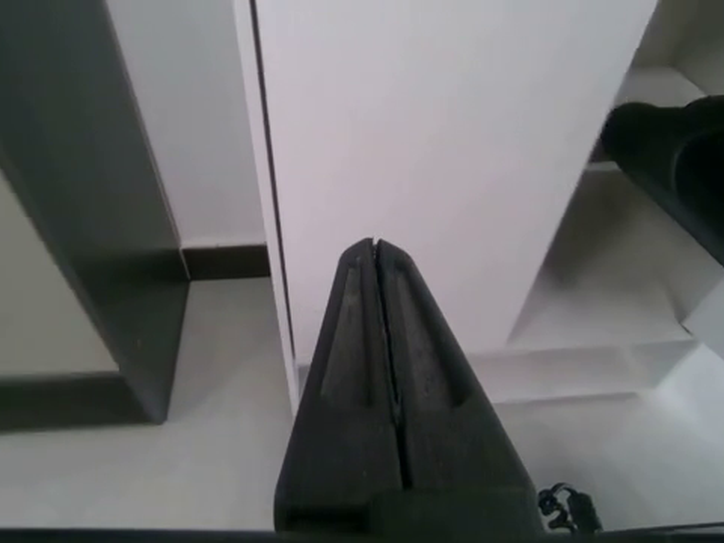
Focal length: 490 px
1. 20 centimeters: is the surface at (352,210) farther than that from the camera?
Yep
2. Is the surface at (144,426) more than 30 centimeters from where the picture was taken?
Yep
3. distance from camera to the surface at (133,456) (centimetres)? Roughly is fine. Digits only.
59
